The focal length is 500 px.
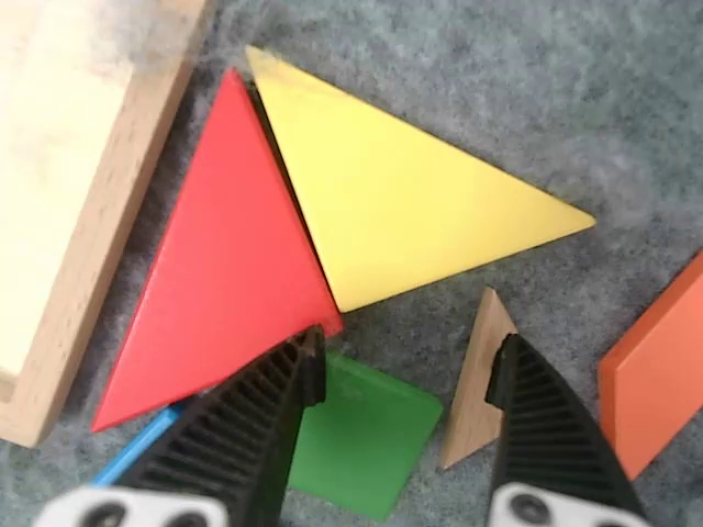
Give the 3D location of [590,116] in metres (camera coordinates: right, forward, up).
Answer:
(0.064, 0.131, 0.037)

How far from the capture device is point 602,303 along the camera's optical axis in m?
0.138

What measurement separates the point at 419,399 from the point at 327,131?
7.1 centimetres

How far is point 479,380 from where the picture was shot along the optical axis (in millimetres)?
129

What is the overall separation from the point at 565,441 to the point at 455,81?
9.0 cm

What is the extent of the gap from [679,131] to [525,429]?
9.7 centimetres

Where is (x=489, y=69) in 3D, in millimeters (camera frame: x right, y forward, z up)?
(37, 130, 49)

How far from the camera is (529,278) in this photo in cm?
13.7

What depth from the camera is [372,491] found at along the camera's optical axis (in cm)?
12.8

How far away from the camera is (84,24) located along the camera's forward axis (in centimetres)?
12.1

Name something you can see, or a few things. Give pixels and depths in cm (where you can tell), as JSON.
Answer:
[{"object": "plain wooden triangle", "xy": [478, 384]}, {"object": "green square", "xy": [357, 434], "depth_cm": 12.7}, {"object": "red triangle", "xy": [220, 275], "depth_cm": 12.2}]

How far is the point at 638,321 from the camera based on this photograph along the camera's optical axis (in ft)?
0.447

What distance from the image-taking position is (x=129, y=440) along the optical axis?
5.31 inches

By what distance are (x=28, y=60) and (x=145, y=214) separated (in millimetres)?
46

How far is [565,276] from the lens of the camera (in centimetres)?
13.7
